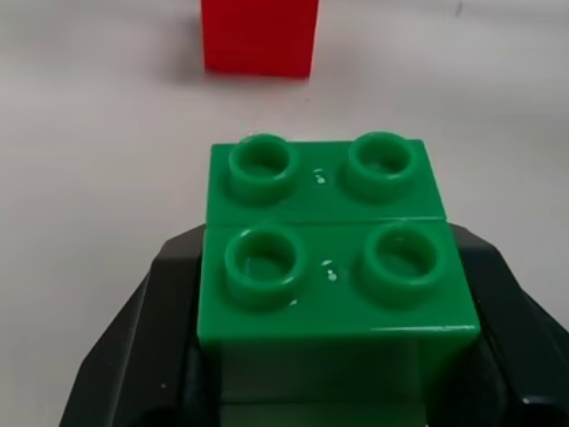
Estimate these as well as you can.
> Camera-to-green cube @ (330, 290) range? I need it in cm.
6.8 cm
> Check which of the red cube @ (261, 0) and the spot at (171, 26) is farther from the camera.
the spot at (171, 26)
> Judge whether the spot at (309, 241) lies more than 3 cm away from the camera. True or false?
true
> What's the depth of the spot at (259, 11) in this frame? I need it in cm.
15.2 cm
> What's the distance to the spot at (467, 281) from the camera position? I need it in cm.
7.5 cm
